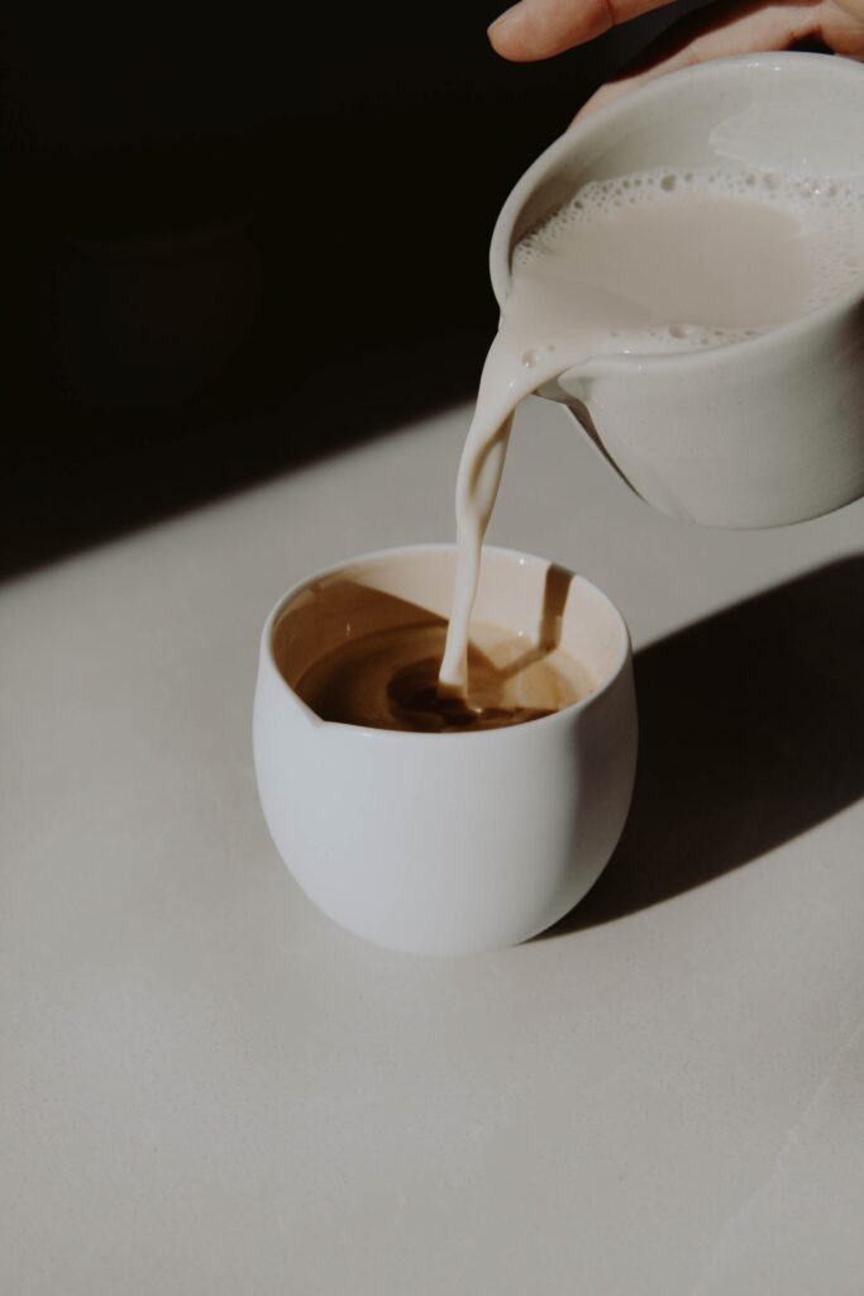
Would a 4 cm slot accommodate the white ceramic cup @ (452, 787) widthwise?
No

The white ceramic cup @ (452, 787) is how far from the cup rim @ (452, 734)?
1.1 cm

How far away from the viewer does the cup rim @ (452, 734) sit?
44.3 cm

